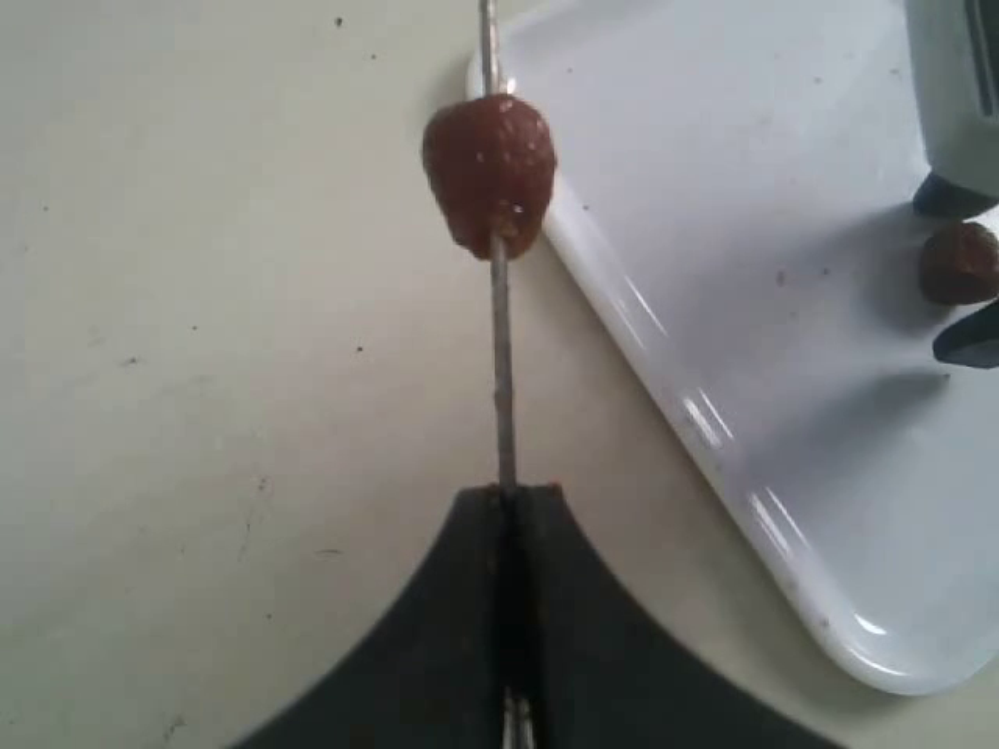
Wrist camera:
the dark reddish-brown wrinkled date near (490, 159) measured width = 1.9 cm
